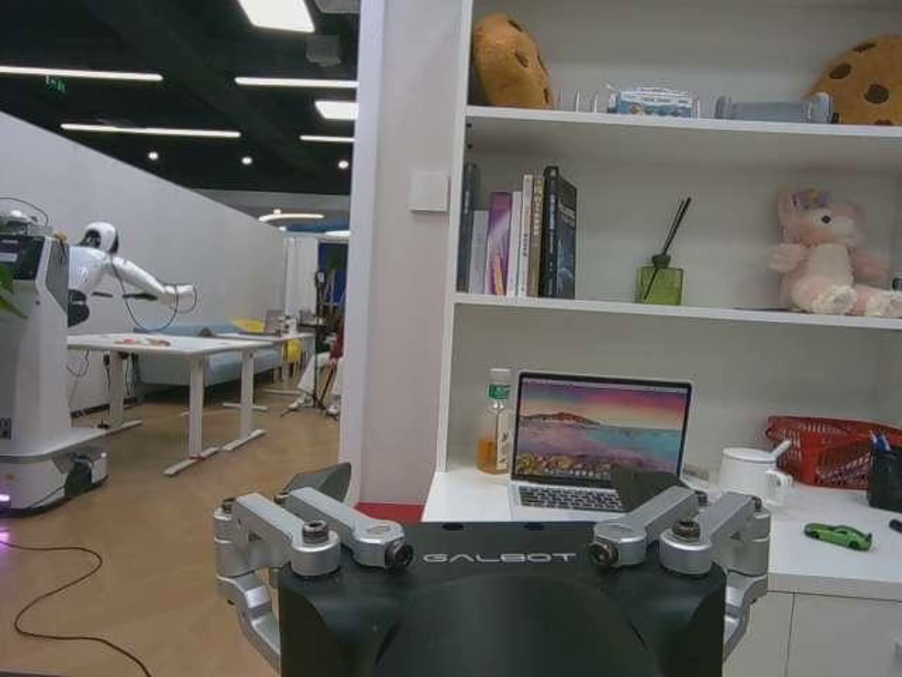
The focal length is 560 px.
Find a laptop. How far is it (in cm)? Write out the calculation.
Pixel: (598, 449)
Edges: (514, 445), (682, 456)
Size in the image = √((682 − 514)² + (456 − 445)²) = 168 px
Physical size ≈ 29.2 cm
Depth = focal length × physical size / size in the image = 560 × 29.2 / 168 = 97.3 cm
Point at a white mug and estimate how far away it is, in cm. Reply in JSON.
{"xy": [746, 474], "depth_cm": 92.2}
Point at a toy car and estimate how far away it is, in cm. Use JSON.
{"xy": [839, 536], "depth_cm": 81.0}
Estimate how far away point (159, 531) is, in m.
2.496
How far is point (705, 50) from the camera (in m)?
1.208
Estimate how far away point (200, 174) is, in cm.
623.7
